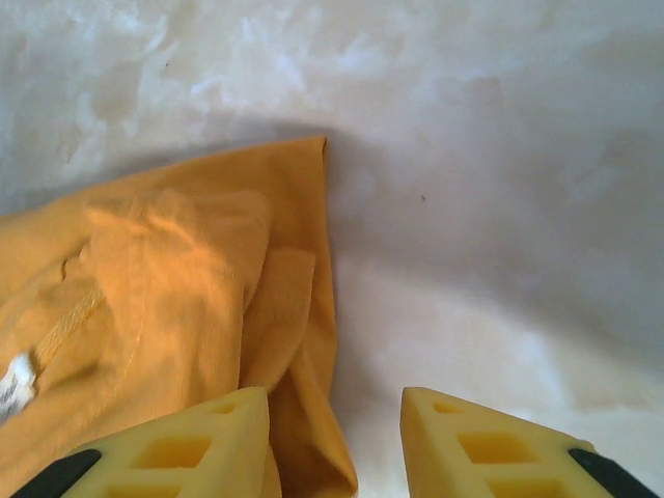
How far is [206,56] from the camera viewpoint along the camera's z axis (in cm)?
19.8

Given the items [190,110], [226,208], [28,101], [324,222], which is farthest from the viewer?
[28,101]

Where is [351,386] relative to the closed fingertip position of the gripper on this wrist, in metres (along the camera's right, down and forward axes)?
(0.006, 0.014, 0.059)

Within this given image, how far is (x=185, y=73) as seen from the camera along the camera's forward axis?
0.203 m

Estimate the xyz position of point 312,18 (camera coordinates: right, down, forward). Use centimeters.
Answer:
(-0.8, -10.2, 17.5)

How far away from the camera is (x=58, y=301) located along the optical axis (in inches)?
5.80

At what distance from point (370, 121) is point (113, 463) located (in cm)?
13.8

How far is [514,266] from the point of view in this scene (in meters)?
0.134

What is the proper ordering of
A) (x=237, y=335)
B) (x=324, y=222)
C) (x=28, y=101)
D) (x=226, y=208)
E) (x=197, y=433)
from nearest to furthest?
(x=197, y=433) → (x=237, y=335) → (x=226, y=208) → (x=324, y=222) → (x=28, y=101)

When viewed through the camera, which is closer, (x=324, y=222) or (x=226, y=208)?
(x=226, y=208)

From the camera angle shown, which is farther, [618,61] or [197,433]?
[618,61]

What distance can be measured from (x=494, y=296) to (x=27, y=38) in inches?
12.63

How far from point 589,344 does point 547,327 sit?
0.49 inches

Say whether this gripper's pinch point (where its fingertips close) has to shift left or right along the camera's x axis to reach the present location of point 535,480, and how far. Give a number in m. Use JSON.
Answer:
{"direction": "right", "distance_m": 0.028}

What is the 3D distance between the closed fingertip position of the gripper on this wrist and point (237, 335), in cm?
3.4

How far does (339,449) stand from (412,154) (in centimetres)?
10.5

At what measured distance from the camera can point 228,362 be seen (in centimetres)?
10.9

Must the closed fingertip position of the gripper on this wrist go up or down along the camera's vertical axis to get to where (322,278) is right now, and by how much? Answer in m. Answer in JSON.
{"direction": "up", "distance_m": 0.026}

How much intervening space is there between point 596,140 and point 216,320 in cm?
12.8

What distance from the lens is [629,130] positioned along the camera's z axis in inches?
4.90

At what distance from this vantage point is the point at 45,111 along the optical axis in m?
0.247

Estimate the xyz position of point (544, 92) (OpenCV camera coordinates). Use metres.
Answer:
(0.071, -0.054, 0.135)

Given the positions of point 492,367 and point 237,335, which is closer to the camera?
point 237,335

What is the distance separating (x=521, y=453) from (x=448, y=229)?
0.087 m

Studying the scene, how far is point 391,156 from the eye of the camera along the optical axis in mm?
155

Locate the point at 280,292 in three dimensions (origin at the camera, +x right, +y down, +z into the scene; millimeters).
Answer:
(-17, 13, 134)

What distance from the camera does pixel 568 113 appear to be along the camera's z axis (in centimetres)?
13.2
